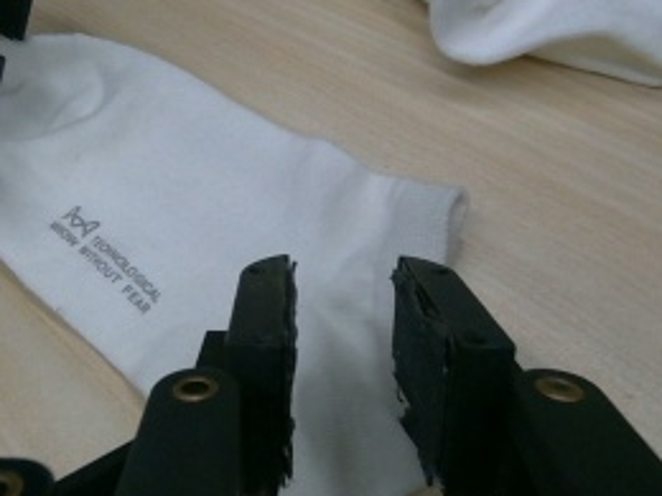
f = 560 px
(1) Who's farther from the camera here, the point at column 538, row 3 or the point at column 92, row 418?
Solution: The point at column 538, row 3, by depth.
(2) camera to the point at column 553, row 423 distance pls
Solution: About 2.5 inches.
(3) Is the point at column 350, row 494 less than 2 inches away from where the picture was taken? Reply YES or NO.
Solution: NO.
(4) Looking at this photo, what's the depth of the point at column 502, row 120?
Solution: The camera is 6.3 inches from the point at column 502, row 120.
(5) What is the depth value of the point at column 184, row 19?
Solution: It's roughly 7.8 inches from the lens.
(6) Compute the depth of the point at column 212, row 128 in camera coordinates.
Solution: The point at column 212, row 128 sits about 6.5 inches away.
